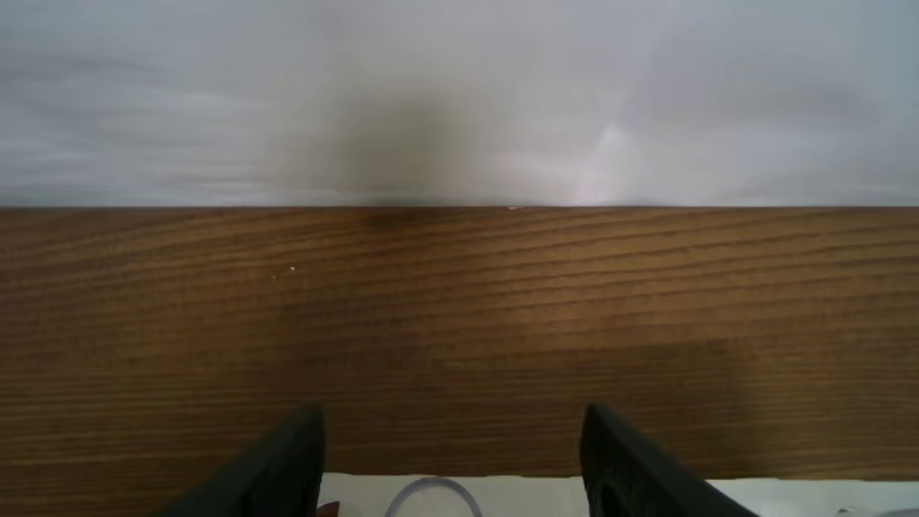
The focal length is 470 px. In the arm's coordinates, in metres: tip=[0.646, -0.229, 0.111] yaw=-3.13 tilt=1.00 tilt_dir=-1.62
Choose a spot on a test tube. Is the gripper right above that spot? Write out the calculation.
Test tube: pixel (431, 483)
Going straight down, the gripper lands at: (441, 479)
Gap right in the picture: about -0.004 m
Gap up in the picture: about -0.002 m
Picture right, in the arm's axes = (cos(yaw), sin(yaw)) = (cos(-3.13), sin(-3.13)) = (-1.000, -0.012)
Picture up, in the arm's axes = (-sin(yaw), cos(yaw)) = (0.012, -1.000)
Move = gap right * picture right + gap up * picture up = -0.004 * (-1.000, -0.012) + (-0.002) * (0.012, -1.000) = (0.004, 0.002) m
Goal = tip + move = (0.646, -0.229) + (0.004, 0.002) = (0.650, -0.227) m
Length of the move = sqrt(0.004^2 + 0.002^2) = 0.004 m
Lined up (within 0.02 m)? 0.004 < 0.02, so yes
